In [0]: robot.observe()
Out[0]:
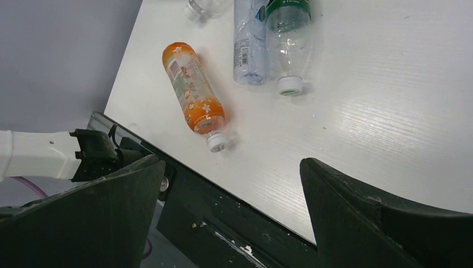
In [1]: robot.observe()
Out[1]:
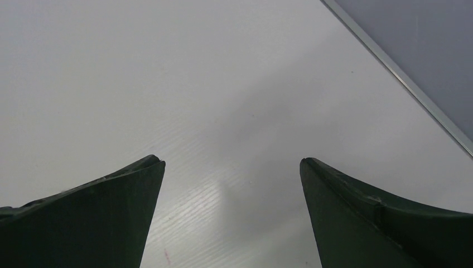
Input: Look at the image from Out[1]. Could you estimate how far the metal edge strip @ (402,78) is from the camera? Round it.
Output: about 26cm
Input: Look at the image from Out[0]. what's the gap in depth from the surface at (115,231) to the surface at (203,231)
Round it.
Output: about 31cm
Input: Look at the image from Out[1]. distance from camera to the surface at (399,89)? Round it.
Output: about 26cm
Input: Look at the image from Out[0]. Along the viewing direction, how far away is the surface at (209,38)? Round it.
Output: about 47cm
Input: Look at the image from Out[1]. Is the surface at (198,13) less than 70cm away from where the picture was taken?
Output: yep
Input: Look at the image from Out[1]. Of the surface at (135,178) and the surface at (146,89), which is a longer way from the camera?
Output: the surface at (146,89)
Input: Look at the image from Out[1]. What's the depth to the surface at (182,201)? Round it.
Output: about 25cm
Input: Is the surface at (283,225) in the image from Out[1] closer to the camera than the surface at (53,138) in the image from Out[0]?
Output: yep
